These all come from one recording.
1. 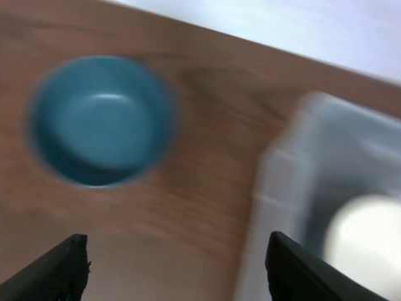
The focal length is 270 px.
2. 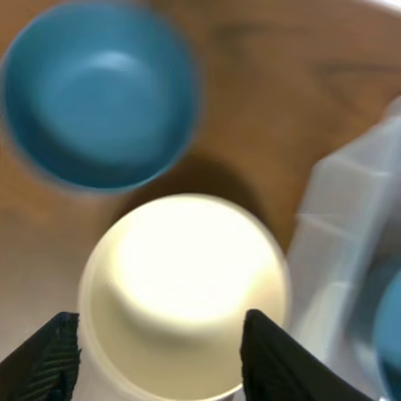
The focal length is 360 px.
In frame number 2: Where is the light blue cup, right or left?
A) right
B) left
B
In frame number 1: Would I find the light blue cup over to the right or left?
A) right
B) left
B
